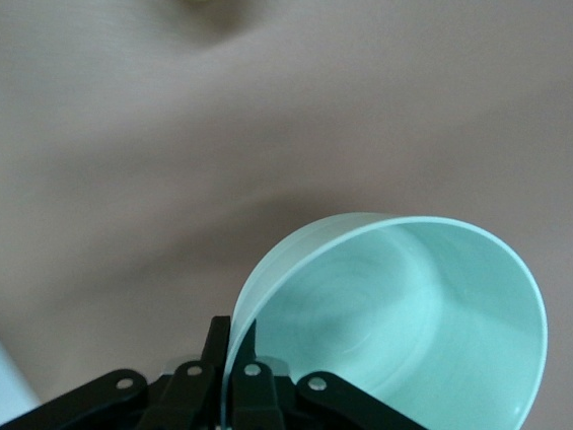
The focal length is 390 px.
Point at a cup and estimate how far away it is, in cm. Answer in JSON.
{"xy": [420, 308], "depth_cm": 17.9}
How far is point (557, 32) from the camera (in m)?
0.24
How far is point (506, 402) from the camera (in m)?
0.15
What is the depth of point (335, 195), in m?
0.25
